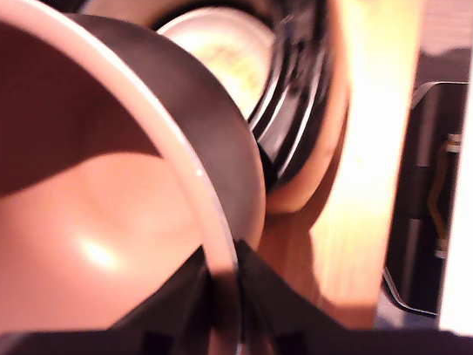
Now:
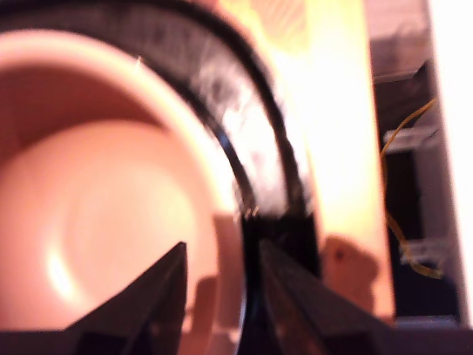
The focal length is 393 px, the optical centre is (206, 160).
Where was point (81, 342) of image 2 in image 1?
on the gripper
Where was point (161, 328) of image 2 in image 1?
on the gripper
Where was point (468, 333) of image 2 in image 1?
on the gripper
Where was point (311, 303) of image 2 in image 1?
on the gripper
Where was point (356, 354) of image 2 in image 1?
on the gripper
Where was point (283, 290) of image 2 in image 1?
on the gripper
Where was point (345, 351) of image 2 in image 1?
on the gripper
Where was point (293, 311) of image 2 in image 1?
on the gripper
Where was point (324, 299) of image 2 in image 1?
on the gripper
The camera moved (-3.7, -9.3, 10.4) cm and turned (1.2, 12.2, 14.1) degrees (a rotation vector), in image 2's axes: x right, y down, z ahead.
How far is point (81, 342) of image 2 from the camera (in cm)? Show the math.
Same point in image 1: it moves with the camera, so can't triangulate
Depth by eye ~ 5.8 cm
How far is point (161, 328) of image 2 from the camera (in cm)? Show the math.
Same point in image 1: it moves with the camera, so can't triangulate
Depth by eye ~ 9.6 cm
